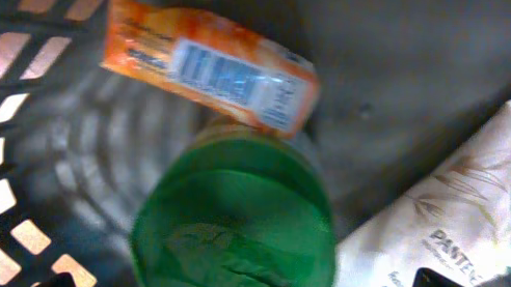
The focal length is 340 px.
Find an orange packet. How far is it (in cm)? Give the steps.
Pixel: (180, 49)
Edge pixels: (108, 20), (315, 102)
Apparent size = √((315 - 108)² + (102 - 20)²) = 223 px
Real size ≈ 7.4 cm
Distance = focal length × real size / apparent size = 340 × 7.4 / 223 = 11.3 cm
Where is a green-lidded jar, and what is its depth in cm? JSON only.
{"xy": [233, 241], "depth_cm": 10.1}
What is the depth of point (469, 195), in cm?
15.1
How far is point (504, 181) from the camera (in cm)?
14.9
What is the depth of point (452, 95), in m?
0.155
